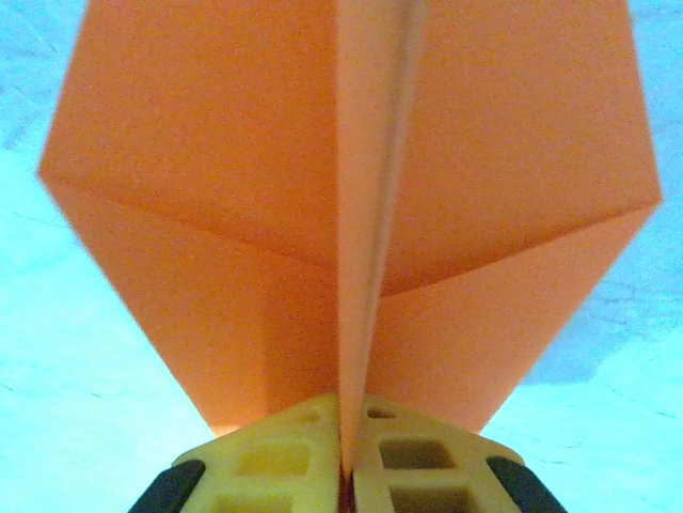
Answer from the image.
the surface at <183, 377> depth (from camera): 0.102 m
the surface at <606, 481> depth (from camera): 0.106 m
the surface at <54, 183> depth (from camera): 0.089 m
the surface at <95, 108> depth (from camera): 0.084 m
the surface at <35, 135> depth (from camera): 0.093 m
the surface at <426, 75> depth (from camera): 0.077 m
